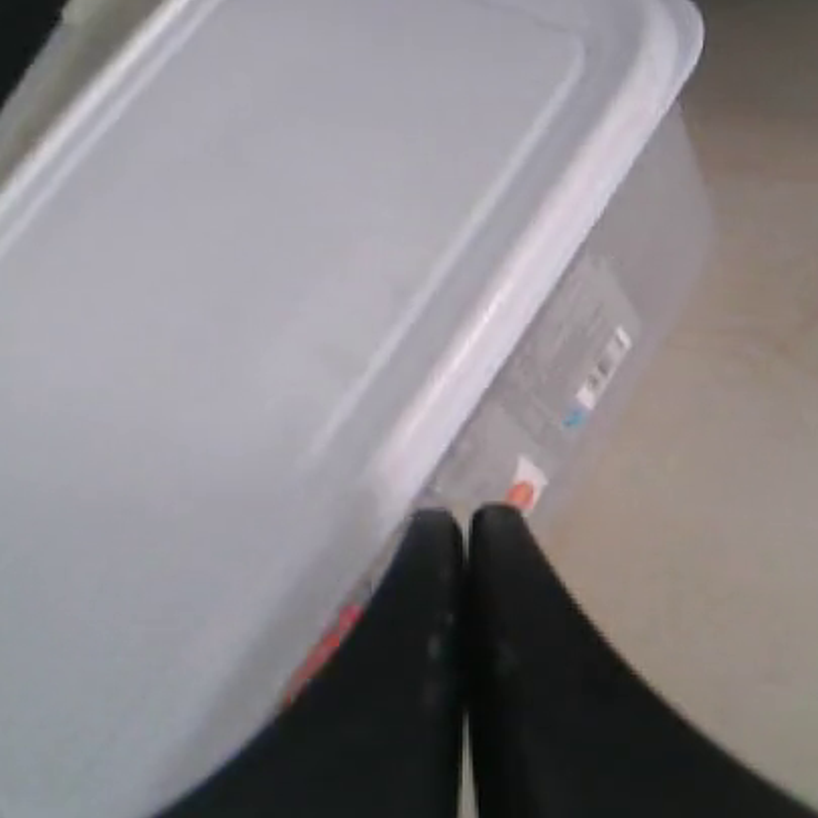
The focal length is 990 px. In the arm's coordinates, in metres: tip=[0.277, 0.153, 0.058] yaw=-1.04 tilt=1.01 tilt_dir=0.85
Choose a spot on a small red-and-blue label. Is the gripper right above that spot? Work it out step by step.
Small red-and-blue label: at (590, 366)
Going straight down, the gripper lands at: (505, 607)
Offset right in the image ~ 0.004 m
Offset up in the image ~ 0.053 m
Image right, in the arm's axes = (cos(yaw), sin(yaw)) = (cos(-1.04), sin(-1.04)) = (0.506, -0.862)
Image up, in the arm's axes = (-sin(yaw), cos(yaw)) = (0.862, 0.506)
Move = offset right * image right + offset up * image up = 0.004 * (0.506, -0.862) + 0.053 * (0.862, 0.506) = (0.048, 0.023) m
New position = tip + move = (0.277, 0.153) + (0.048, 0.023) = (0.325, 0.176) m
Distance to move = sqrt(0.048**2 + 0.023**2) = 0.053 m
Lined up (within 0.02 m)? 0.053 >= 0.02, so no
